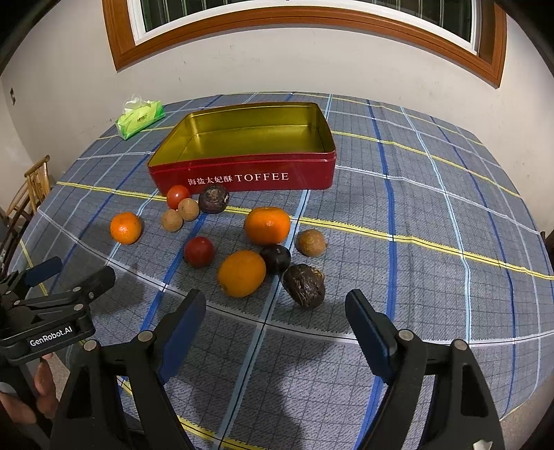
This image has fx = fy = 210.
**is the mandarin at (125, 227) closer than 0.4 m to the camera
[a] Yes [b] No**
[a]

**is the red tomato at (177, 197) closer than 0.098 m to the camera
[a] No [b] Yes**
[a]

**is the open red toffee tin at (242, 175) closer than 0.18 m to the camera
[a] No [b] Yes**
[a]

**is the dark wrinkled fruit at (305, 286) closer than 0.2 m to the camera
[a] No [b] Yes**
[b]

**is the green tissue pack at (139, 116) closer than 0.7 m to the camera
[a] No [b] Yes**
[b]

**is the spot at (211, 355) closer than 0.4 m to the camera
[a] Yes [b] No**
[a]

